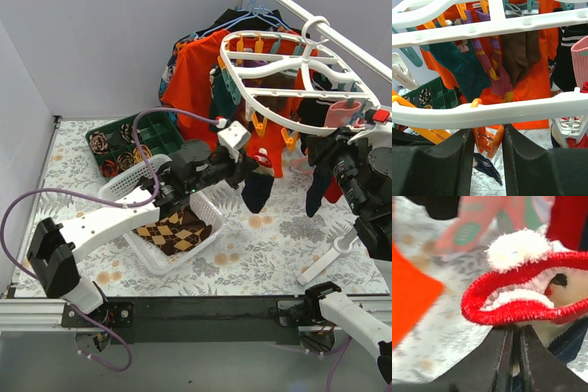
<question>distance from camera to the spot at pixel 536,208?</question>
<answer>The depth is 394 mm.</answer>
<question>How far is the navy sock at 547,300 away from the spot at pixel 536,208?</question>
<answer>The distance is about 284 mm.</answer>
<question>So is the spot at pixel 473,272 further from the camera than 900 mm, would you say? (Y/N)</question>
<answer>N</answer>
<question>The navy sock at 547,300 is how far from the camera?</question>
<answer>131 mm, roughly.</answer>
